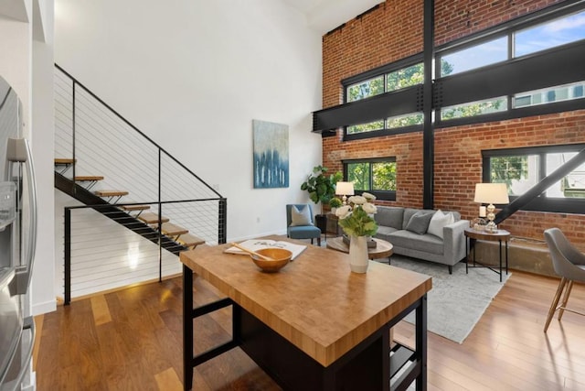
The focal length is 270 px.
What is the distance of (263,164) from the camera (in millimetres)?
5715

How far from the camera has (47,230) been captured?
8.24 feet

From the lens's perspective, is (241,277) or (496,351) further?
(496,351)

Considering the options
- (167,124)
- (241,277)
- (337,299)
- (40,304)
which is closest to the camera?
(337,299)

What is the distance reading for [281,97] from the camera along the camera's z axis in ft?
19.9

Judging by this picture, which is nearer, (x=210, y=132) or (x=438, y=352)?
(x=438, y=352)

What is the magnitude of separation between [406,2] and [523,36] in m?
2.20

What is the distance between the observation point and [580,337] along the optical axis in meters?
2.15

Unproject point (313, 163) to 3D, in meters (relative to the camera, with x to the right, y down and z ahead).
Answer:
(0.54, -0.81, 6.78)

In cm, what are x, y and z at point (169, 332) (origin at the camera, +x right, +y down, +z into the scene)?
(-104, 116, 226)

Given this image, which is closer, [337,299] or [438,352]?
[337,299]

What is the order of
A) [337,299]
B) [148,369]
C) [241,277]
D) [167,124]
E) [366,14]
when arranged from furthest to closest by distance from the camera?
[366,14], [167,124], [148,369], [241,277], [337,299]

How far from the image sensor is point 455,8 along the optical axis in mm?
4488

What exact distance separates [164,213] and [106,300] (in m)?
1.78

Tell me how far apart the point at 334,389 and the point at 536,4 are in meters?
5.43

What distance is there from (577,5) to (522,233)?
2991 millimetres

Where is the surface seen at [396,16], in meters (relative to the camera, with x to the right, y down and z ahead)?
(2.05, -3.52, 5.29)

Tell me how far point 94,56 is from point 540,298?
20.8 feet

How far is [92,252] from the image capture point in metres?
3.86

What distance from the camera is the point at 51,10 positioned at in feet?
8.64

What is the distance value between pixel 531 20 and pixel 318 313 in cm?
518

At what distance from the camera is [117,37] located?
4.00 meters

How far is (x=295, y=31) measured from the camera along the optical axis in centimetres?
625
